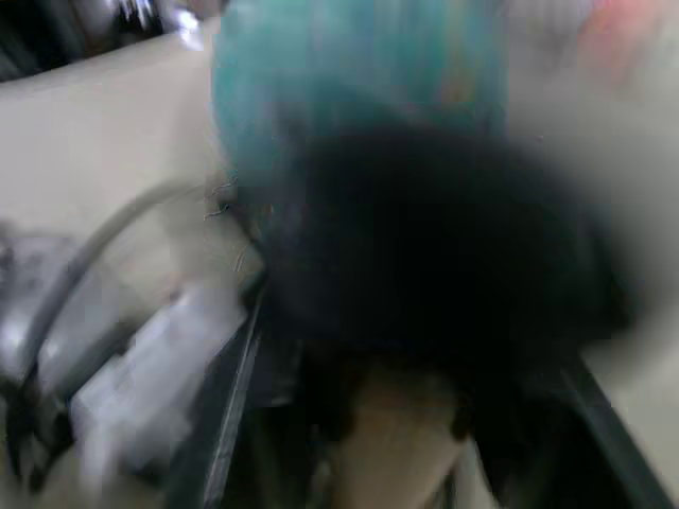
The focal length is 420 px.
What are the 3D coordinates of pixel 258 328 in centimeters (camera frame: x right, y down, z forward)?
(-1.3, 1.2, 6.4)

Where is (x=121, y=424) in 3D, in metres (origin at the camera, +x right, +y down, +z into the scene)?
(-0.069, 0.055, 0.129)

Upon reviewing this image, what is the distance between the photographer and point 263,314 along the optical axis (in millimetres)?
66

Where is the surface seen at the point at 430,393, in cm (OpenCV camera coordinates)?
(1.5, 2.3, 6.6)

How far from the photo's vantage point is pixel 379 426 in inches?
2.72

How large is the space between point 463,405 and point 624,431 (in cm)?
2.4

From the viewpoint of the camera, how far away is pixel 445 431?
0.225 ft

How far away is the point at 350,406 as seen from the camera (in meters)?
0.068

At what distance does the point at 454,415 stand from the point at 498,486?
14mm

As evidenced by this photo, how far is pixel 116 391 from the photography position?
0.431 ft

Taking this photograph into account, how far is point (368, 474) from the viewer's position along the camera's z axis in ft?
0.231

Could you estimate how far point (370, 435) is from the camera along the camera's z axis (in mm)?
69

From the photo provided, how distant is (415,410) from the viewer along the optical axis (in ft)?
0.228

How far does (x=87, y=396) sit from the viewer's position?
0.136 metres
